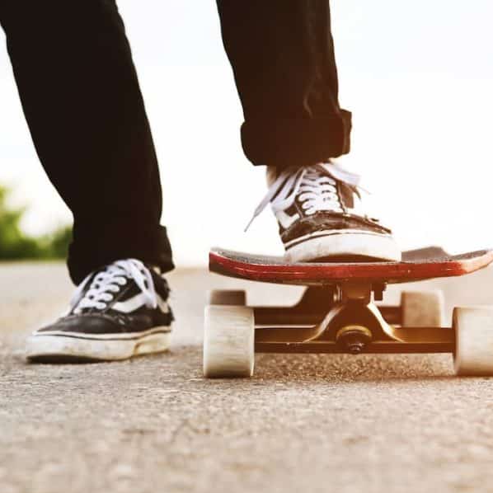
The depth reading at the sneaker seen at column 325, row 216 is 1022 millimetres.
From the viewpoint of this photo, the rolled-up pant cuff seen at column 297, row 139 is 1059 millimetres away.
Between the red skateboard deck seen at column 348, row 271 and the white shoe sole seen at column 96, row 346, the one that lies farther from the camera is the white shoe sole.
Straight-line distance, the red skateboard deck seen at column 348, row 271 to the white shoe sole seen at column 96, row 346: 256 millimetres.
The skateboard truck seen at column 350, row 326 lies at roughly 990 millimetres from the camera.
